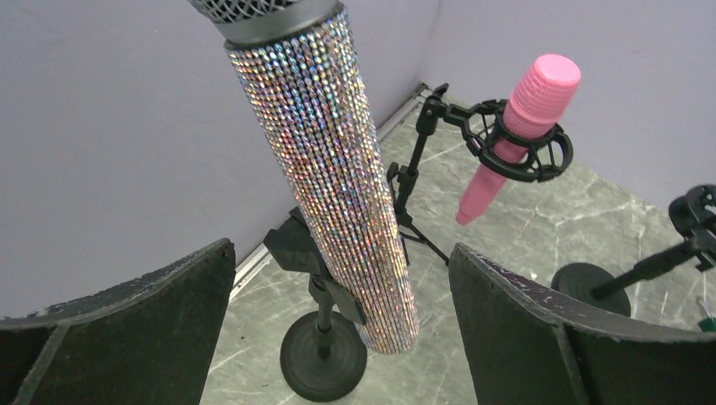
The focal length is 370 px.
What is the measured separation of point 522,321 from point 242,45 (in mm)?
104

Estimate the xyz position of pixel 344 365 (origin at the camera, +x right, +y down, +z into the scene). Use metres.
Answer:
(-0.015, 0.199, 0.449)

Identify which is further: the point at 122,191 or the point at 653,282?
the point at 653,282

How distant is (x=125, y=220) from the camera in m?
0.33

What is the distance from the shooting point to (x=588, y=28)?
540 mm

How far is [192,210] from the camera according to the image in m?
0.40

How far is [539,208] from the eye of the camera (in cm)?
61.8

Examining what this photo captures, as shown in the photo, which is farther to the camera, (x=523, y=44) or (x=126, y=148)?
(x=523, y=44)

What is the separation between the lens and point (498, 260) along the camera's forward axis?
56.0 centimetres

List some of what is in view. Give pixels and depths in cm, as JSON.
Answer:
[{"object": "glitter microphone", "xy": [338, 186], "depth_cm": 13.4}, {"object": "pink microphone", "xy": [519, 126], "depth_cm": 30.9}]

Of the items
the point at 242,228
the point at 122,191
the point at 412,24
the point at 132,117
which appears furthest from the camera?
the point at 412,24

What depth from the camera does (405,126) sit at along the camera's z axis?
70.0cm

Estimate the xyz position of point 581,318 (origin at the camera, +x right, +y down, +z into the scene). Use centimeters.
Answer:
(4.5, 2.3, 7.3)

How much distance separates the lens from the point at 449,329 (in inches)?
19.57

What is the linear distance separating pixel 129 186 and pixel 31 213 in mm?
70

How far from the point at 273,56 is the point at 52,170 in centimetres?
23.8

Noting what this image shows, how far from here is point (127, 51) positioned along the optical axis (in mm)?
246

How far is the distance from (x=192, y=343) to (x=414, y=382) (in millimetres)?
410
